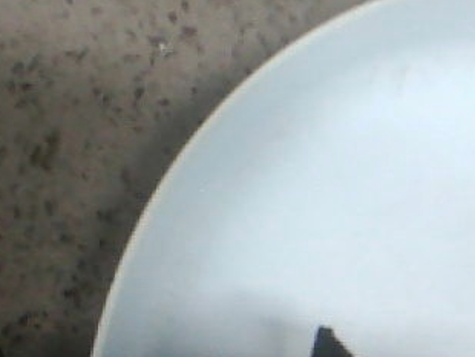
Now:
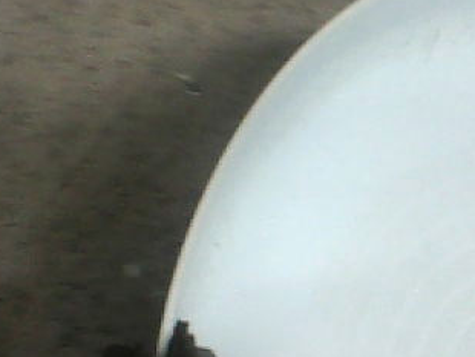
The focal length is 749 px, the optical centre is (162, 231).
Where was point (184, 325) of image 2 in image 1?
moved
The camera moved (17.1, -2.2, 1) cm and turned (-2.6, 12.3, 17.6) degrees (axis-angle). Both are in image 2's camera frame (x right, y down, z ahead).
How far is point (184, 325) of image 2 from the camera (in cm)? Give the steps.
In image 1: it moved, so can't triangulate
Depth by eye ≈ 13.6 cm
